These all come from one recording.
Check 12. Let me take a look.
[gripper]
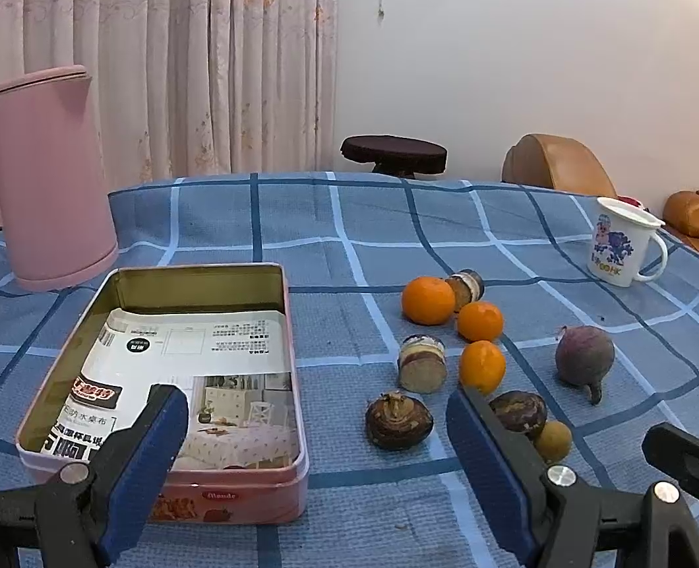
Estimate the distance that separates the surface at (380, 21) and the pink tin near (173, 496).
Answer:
about 285.4 cm
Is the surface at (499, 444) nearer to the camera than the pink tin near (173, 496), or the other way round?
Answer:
the surface at (499, 444)
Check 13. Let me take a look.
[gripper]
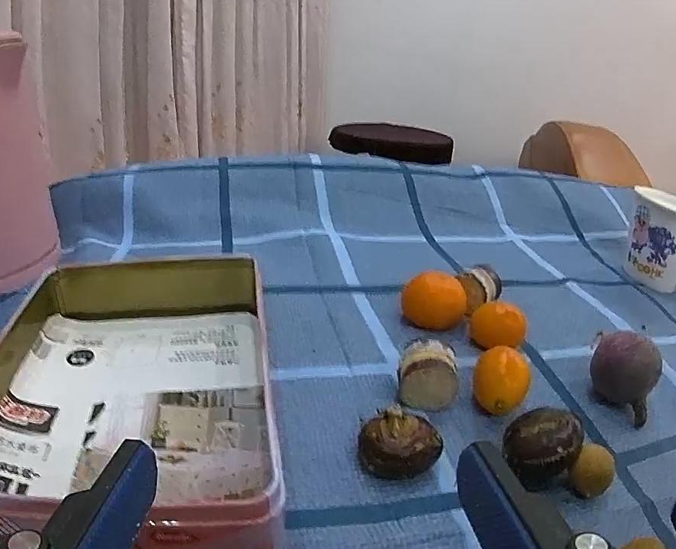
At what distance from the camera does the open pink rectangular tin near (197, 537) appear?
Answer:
about 14.0 cm
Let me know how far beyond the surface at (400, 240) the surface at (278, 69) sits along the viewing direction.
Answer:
about 169.4 cm
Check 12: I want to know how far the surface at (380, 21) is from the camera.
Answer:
about 230.5 cm
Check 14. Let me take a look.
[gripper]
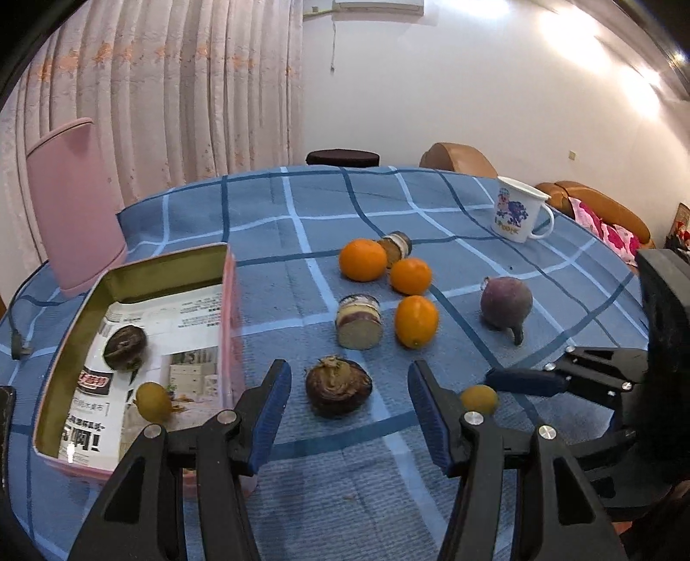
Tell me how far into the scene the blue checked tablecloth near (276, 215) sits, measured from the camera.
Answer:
about 37.2 cm
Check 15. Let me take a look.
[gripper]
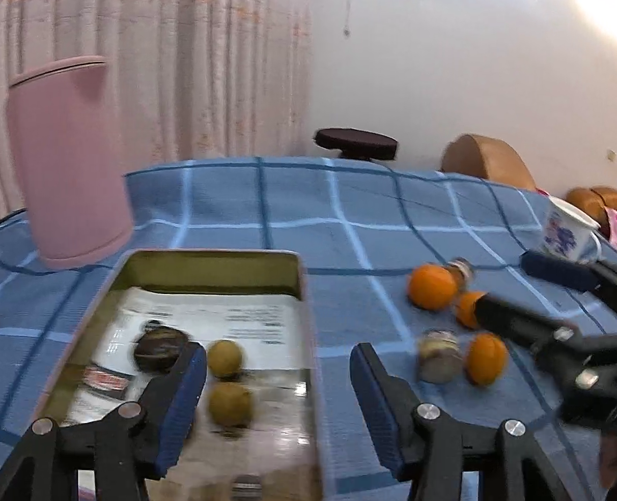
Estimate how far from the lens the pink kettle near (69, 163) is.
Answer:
about 23.9 cm
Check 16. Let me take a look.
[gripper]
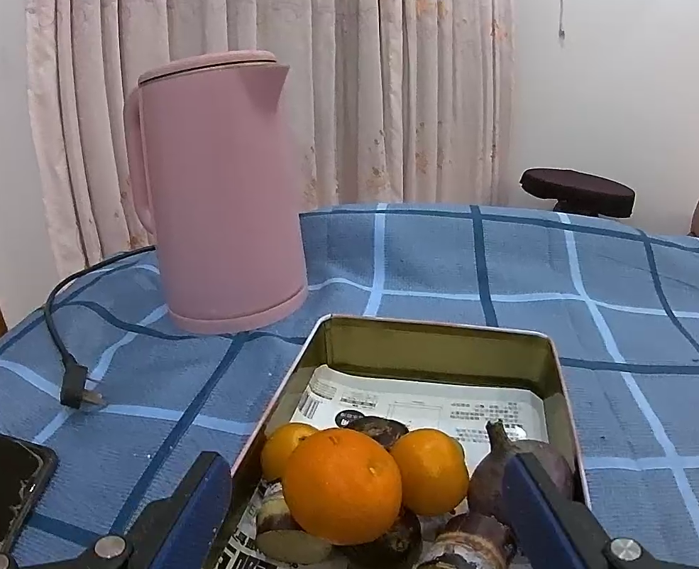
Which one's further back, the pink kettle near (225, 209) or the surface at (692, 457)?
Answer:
the pink kettle near (225, 209)
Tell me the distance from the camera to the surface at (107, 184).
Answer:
about 80.1 cm
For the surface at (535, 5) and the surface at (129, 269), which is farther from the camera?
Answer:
the surface at (535, 5)
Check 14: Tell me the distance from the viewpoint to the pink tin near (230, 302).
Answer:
about 17.9 cm
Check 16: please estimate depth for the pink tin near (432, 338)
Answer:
about 27.4 cm
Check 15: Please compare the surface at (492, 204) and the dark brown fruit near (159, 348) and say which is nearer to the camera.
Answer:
the dark brown fruit near (159, 348)
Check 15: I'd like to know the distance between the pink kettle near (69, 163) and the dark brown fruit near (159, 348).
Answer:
about 22.1 cm
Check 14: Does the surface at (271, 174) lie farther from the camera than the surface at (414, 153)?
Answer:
no
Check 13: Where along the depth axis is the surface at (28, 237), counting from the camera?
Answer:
about 35.8 cm
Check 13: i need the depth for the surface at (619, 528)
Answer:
about 17.8 cm
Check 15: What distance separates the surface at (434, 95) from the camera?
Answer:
about 223.3 cm
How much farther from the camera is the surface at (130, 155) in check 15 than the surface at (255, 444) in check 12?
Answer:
82.4 cm
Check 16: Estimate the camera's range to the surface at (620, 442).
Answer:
about 22.1 cm
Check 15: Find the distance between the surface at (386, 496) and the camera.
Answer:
about 13.2 cm
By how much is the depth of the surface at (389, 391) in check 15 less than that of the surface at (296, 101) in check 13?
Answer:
228.6 cm
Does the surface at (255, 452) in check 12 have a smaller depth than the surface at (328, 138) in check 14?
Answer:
yes
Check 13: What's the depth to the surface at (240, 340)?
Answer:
about 30.0 cm
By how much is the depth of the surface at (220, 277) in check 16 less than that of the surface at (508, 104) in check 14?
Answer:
137.5 cm
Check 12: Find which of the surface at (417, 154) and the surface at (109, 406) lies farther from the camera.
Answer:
the surface at (417, 154)
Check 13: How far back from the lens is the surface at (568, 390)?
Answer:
about 27.7 cm
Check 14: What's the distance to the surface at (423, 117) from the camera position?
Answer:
about 204.3 cm
